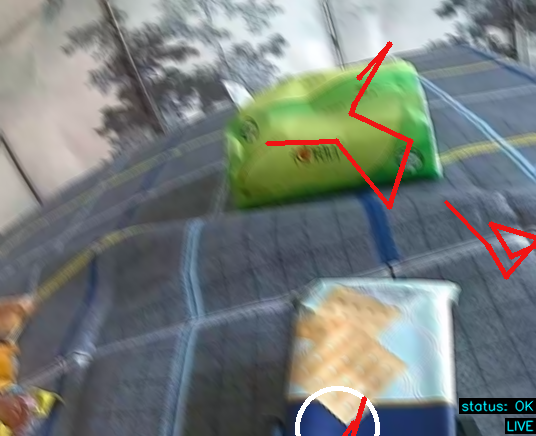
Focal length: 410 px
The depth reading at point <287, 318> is 0.18m.
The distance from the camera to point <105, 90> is 1.01m.
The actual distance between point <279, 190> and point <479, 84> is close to 0.25m.
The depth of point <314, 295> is 0.13m.
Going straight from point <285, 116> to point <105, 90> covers 0.93m.
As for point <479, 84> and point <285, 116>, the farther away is point <479, 84>.
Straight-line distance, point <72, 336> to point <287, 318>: 0.16m.
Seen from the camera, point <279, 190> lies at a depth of 0.25m.
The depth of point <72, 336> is 0.24m.
